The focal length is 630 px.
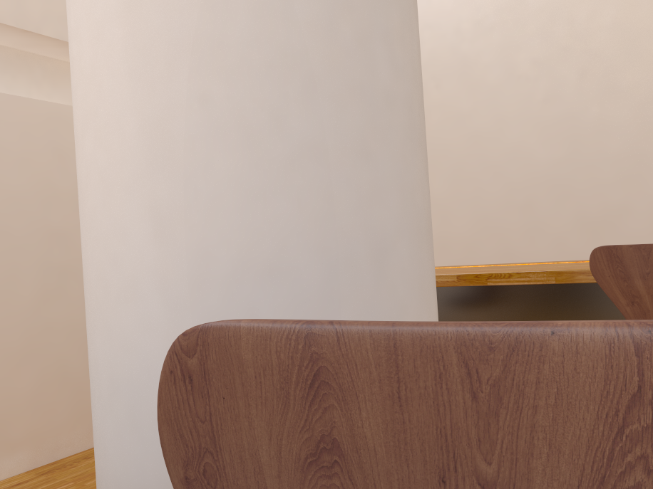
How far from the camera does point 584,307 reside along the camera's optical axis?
287 cm

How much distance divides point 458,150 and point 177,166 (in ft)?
15.2

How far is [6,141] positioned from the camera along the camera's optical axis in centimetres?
231

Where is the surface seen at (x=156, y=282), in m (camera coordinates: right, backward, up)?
(-0.16, -0.61, -0.04)

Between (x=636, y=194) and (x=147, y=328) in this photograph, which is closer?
(x=147, y=328)

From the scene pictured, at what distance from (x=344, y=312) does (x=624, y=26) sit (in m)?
4.57

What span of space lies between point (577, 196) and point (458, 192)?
0.90 m

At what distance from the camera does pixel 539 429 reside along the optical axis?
318 mm

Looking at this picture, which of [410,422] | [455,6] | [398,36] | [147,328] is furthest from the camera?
[455,6]

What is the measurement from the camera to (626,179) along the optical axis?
440 centimetres

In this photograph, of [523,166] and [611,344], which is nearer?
[611,344]

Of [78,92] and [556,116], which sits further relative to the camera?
[556,116]

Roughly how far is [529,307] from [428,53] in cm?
284

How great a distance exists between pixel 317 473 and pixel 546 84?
15.6ft

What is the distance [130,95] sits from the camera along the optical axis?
0.62 m

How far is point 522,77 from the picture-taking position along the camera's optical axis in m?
4.75

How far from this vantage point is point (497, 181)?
487 centimetres

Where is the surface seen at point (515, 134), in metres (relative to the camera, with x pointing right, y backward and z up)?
(1.43, -4.79, 0.84)

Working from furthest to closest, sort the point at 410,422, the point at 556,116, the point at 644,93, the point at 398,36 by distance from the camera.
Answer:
the point at 556,116 → the point at 644,93 → the point at 398,36 → the point at 410,422

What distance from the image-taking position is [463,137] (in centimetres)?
500

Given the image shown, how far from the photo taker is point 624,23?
14.4 feet

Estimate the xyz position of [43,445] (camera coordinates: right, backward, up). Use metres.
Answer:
(-1.05, -2.36, -0.75)

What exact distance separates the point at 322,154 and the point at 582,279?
182 centimetres
